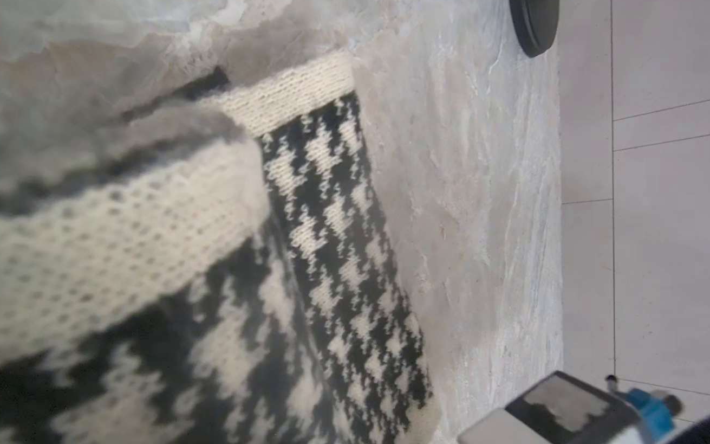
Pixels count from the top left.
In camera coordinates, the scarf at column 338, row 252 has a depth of 17.8 cm.
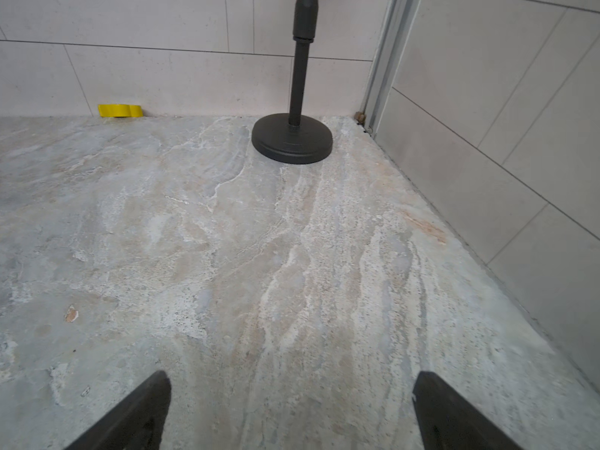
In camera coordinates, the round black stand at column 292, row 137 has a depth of 35.3 cm.
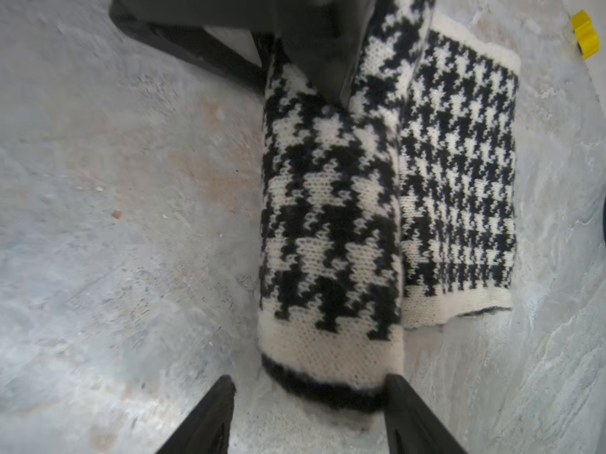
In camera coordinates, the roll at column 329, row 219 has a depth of 10.0 cm.
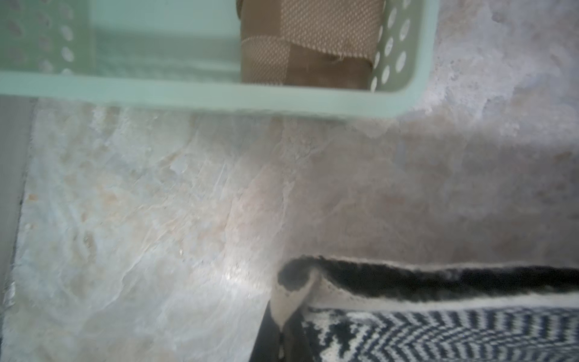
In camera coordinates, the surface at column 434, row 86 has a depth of 17.0 cm.
